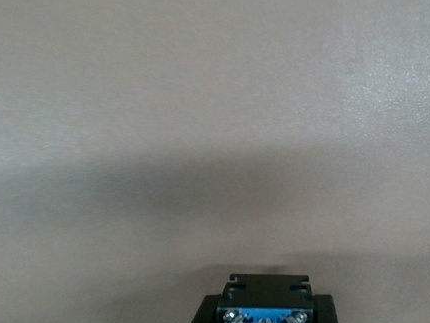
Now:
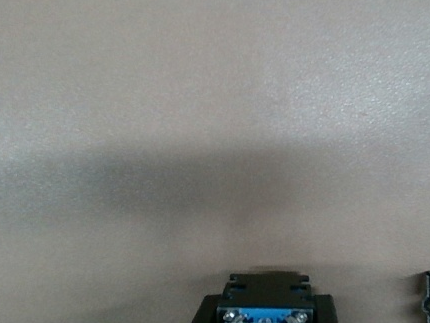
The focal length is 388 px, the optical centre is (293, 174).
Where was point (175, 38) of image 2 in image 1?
[262, 1]
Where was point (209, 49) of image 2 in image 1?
[293, 11]
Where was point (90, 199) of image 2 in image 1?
[182, 149]
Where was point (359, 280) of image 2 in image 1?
[426, 223]
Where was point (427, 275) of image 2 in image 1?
out of view
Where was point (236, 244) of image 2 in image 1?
[315, 190]
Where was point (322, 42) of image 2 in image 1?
[395, 4]
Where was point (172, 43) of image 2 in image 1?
[259, 6]
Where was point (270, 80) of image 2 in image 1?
[348, 39]
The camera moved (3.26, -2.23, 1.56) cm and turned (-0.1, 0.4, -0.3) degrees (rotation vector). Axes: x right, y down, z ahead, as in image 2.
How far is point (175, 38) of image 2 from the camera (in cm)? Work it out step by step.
Same point in image 1: (262, 1)
Lens distortion: small
With the camera's turn undone = (262, 1) rotated by (0.1, -0.4, 0.3) degrees = (260, 0)
Parallax in x = 260 - 175 = 85 px
Pixels from centre = 260 - 293 = -33 px
Depth = (focal length * move right - pixels from centre * move ahead) / parallax = (388 * 3.26 - (-33) * 1.56) / 85 = (1264.88 - (-51.48)) / 85 = 1316.36 / 85 = 15.5 cm
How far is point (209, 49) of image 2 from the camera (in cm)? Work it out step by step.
Same point in image 1: (293, 11)
Lens distortion: small
With the camera's turn undone = (293, 11) rotated by (0.1, -0.4, 0.3) degrees = (291, 10)
Parallax in x = 291 - 209 = 82 px
Pixels from centre = 291 - 293 = -2 px
Depth = (focal length * move right - pixels from centre * move ahead) / parallax = (388 * 3.26 - (-2) * 1.56) / 82 = (1264.88 - (-3.12)) / 82 = 1268 / 82 = 15.5 cm
